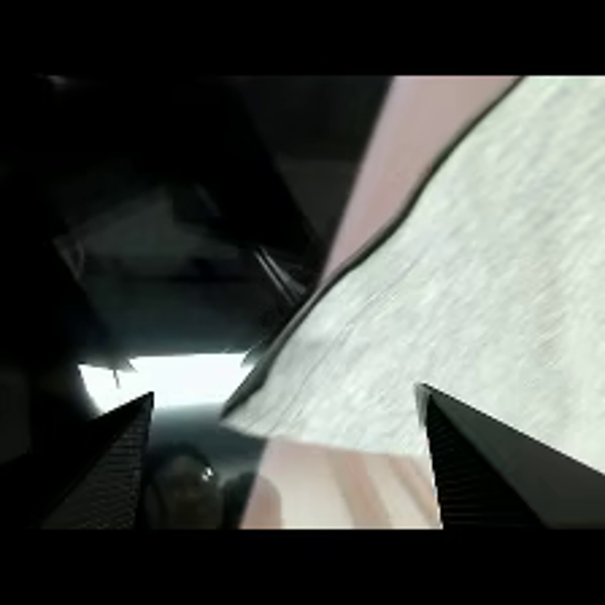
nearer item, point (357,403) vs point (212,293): Point (212,293)
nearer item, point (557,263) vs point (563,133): Point (563,133)
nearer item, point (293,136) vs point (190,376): Point (293,136)
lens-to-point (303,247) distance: 7in
